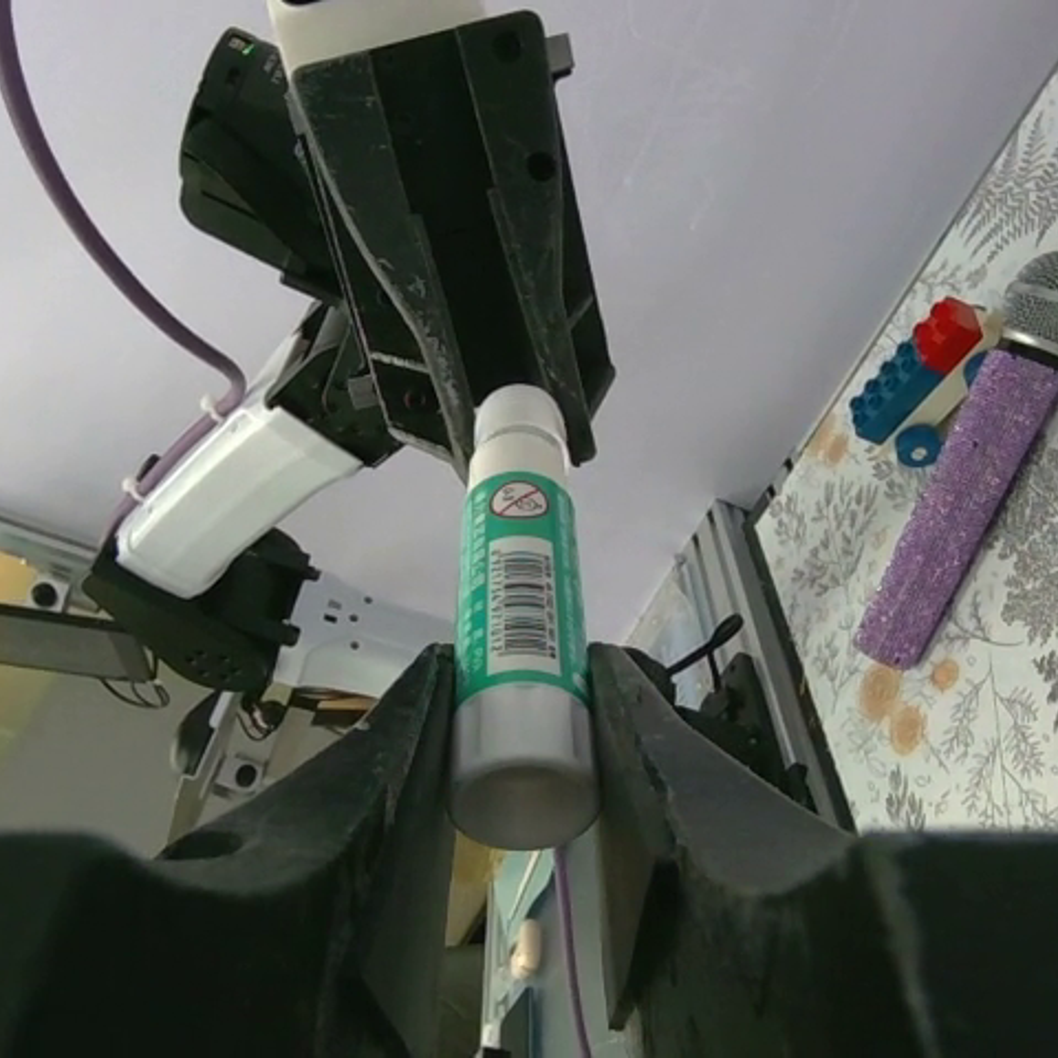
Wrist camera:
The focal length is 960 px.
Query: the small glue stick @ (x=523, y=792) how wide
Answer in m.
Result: approximately 0.018m
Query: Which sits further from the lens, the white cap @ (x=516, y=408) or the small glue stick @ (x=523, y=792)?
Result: the white cap
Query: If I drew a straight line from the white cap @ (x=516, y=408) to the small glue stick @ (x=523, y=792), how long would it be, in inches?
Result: approximately 3.4in
